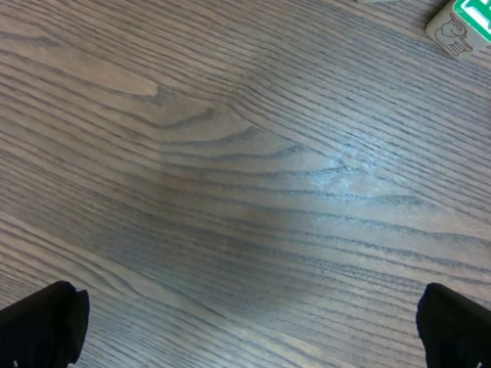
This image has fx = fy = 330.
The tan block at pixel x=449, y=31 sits 19.9 centimetres from the gripper's fingertips.
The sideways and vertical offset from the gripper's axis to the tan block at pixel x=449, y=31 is 12.2 centimetres right and 6.8 centimetres up.
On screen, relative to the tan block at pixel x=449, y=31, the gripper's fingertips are lower.
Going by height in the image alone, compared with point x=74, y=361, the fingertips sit higher.
